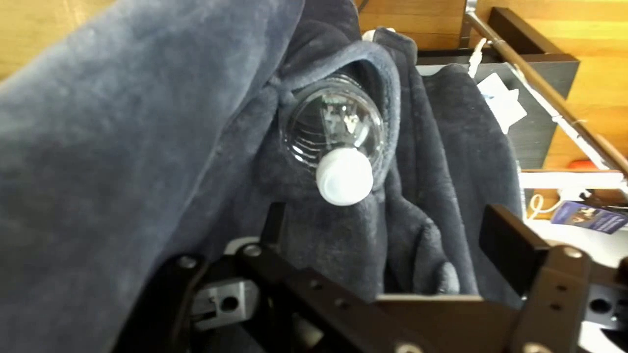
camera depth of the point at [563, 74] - 0.737 meters
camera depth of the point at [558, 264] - 0.109 meters
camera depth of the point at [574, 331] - 0.076 meters
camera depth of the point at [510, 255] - 0.137 meters
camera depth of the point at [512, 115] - 0.775 meters
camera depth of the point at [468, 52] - 0.873 meters
